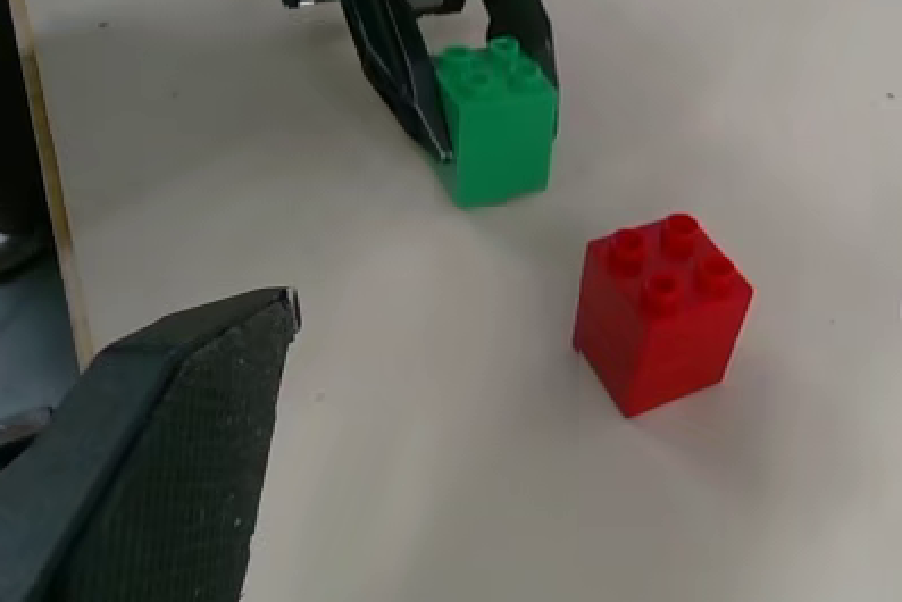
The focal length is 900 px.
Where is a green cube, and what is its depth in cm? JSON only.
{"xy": [494, 116], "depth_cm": 26.5}
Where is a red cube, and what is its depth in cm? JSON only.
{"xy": [664, 312], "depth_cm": 20.6}
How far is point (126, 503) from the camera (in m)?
0.063
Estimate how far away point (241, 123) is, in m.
0.301
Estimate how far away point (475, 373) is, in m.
0.235
